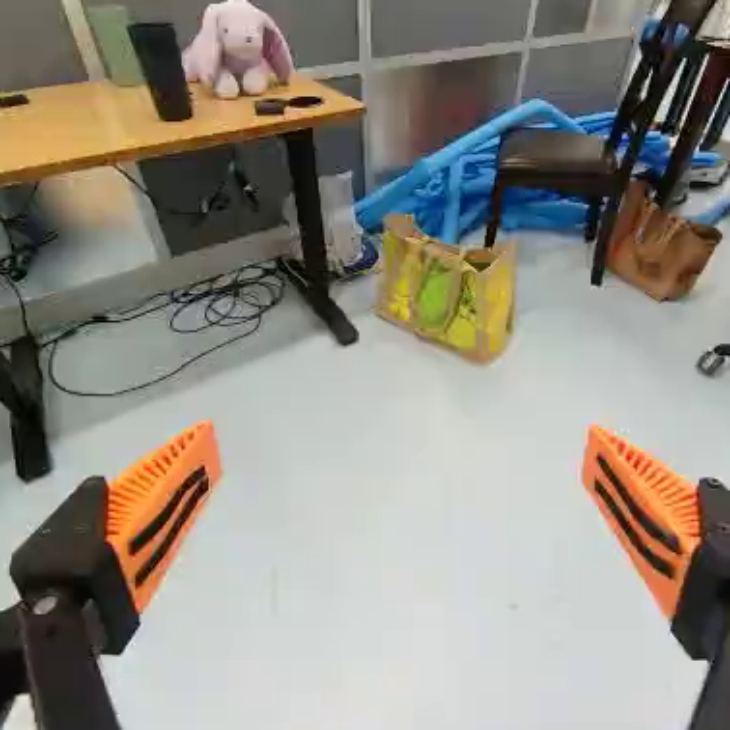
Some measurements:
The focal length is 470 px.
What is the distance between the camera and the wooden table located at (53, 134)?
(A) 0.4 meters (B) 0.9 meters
(B)
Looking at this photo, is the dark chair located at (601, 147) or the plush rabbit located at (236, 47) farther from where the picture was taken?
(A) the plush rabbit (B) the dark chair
(B)
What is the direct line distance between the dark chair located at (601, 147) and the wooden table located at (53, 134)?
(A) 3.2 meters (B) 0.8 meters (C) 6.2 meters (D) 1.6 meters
(D)
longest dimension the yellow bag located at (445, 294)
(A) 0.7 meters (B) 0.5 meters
(B)
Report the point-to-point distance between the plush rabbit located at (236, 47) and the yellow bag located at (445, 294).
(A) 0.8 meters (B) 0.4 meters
(A)
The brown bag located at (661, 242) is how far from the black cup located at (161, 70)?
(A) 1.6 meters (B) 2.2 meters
(A)
